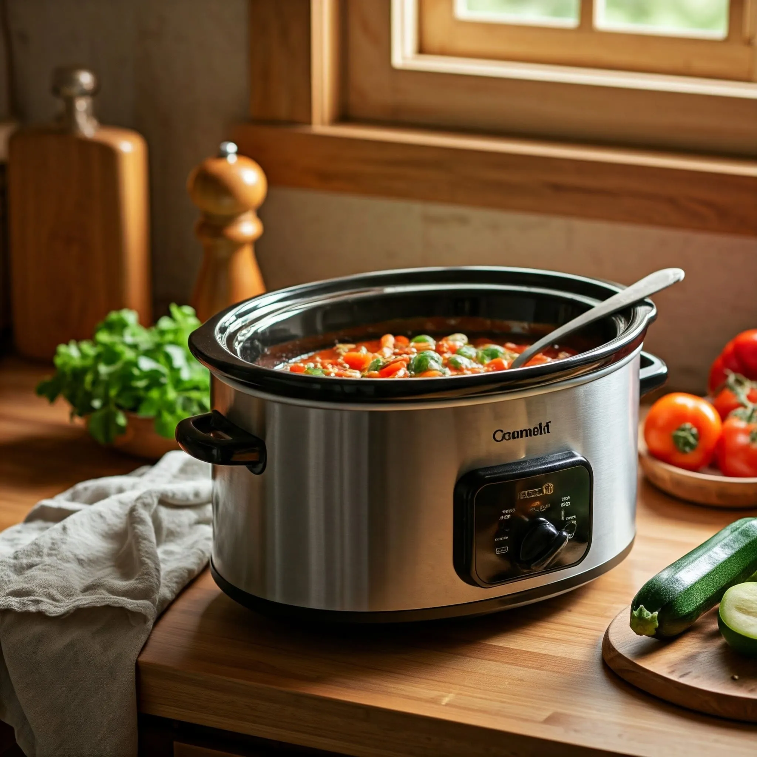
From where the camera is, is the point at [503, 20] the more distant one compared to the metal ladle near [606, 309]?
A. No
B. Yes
B
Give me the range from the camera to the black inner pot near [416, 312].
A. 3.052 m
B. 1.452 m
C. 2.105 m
B
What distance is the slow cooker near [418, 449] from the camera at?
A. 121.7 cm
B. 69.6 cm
A
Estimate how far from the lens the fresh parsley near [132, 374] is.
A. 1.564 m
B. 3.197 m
A
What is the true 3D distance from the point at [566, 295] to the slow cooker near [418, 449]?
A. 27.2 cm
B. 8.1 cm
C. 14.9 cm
A
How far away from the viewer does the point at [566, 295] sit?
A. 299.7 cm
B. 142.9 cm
B
